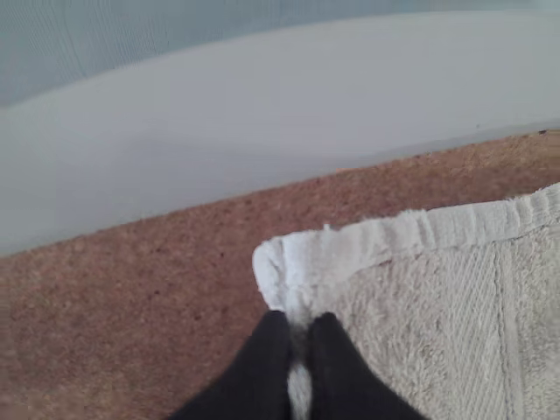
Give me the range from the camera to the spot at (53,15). The spot at (53,15) sits about 130 millimetres away.
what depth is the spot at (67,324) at Around 113 millimetres.
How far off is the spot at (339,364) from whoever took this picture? The camera is 83 millimetres from the spot at (339,364).
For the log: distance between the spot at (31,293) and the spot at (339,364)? Approximately 87 millimetres.
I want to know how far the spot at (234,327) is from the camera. Roughly 119 millimetres.
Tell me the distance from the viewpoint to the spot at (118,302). 116 millimetres from the camera.
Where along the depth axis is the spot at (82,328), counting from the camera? 113 millimetres.
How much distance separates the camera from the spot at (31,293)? Looks like 113 millimetres.
